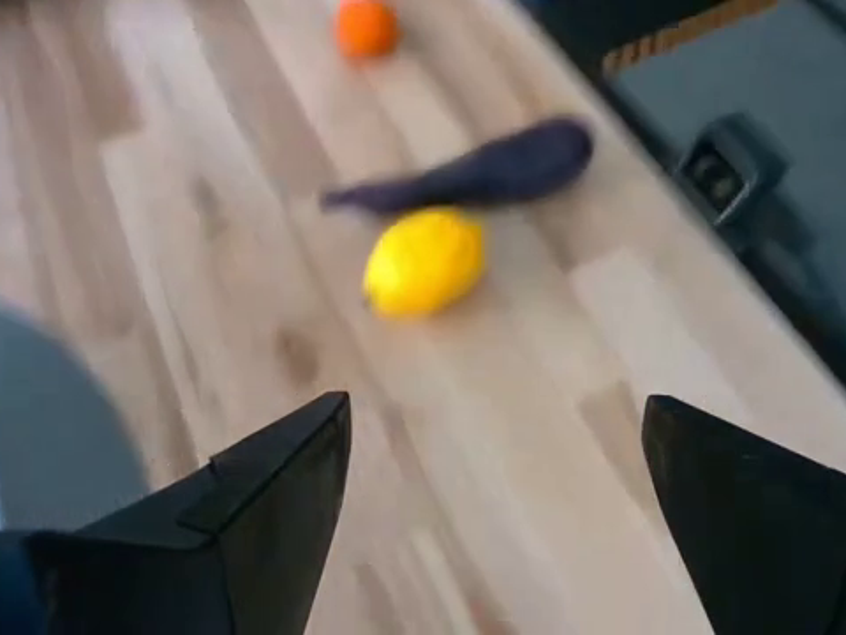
Measured sideways from the fingers, the position of the lemon is 2.7 cm left.
The lemon lies ahead of the gripper tips, along the gripper axis, by 18.2 cm.
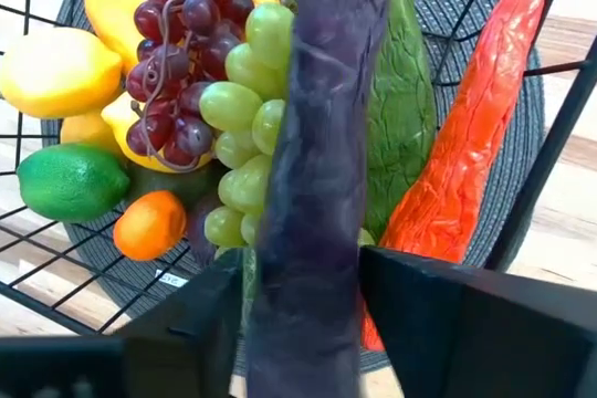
Measured sideways from the fingers, the position of the purple eggplant at pixel <324, 166> is 0.4 cm right.
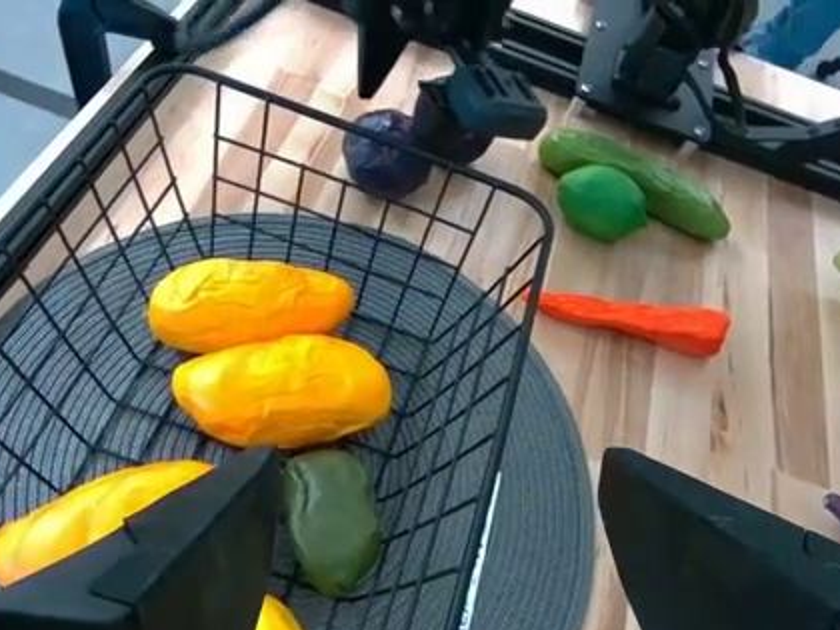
Measured sideways from the fingers, the position of the dark green avocado is 4.1 cm left.
